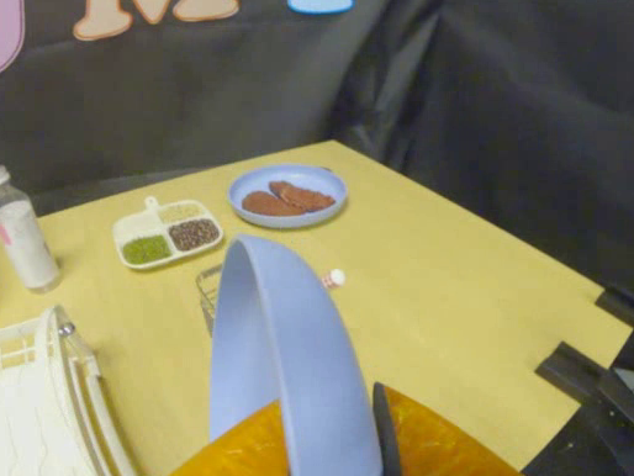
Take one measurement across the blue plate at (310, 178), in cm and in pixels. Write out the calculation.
Actual size ≈ 21.8 cm
Opposite edges: (228, 196), (347, 196)
Apparent size = 347 - 228 = 119 px
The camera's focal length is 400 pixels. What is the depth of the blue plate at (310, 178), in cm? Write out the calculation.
Depth = focal length * actual size / apparent size = 400 * 21.8 / 119 = 73.3 cm
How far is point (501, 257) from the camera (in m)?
0.611
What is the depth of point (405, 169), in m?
1.268
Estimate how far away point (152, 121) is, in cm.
80.2
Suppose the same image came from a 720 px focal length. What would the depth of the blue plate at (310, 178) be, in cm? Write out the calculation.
Depth = focal length * actual size / apparent size = 720 * 21.8 / 119 = 131.9 cm
